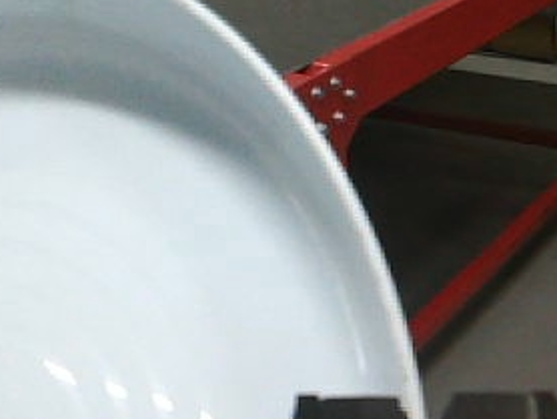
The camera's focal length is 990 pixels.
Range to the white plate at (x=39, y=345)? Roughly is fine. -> Around 18 centimeters
